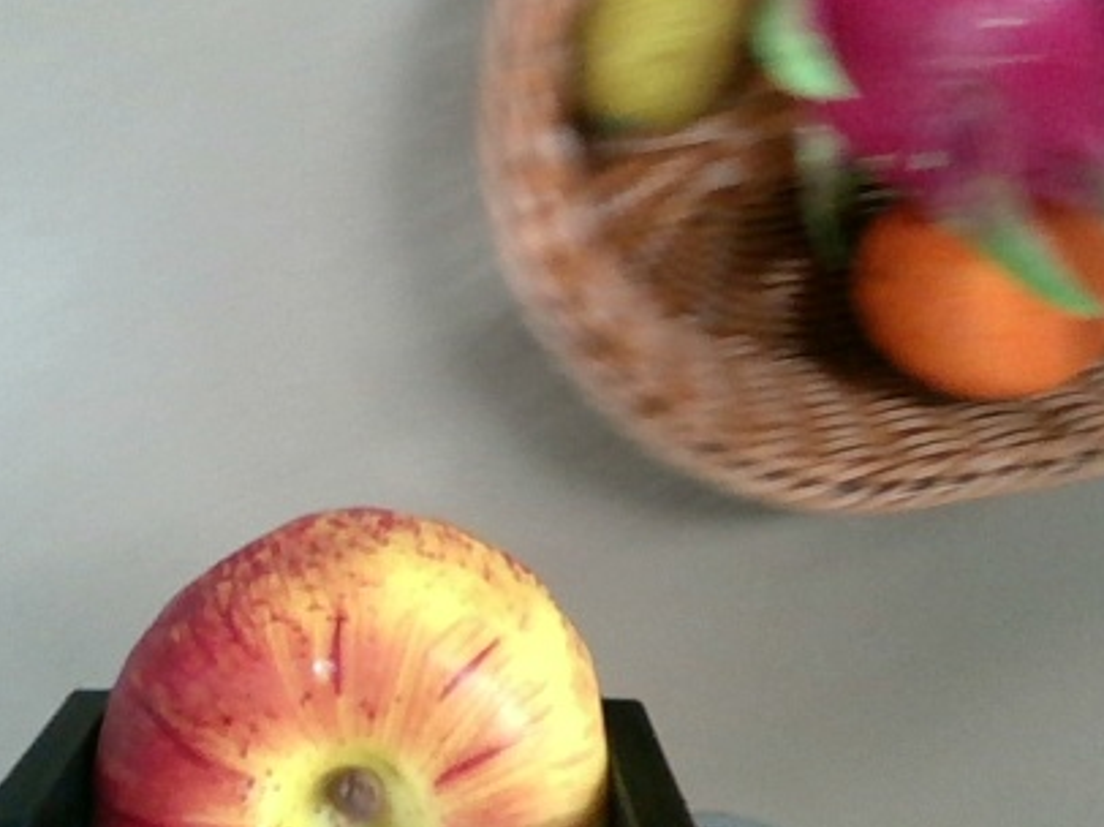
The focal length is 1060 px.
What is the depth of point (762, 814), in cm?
41.0
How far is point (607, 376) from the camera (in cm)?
30.5
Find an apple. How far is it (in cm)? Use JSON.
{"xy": [349, 790], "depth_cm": 12.5}
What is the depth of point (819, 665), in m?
0.401
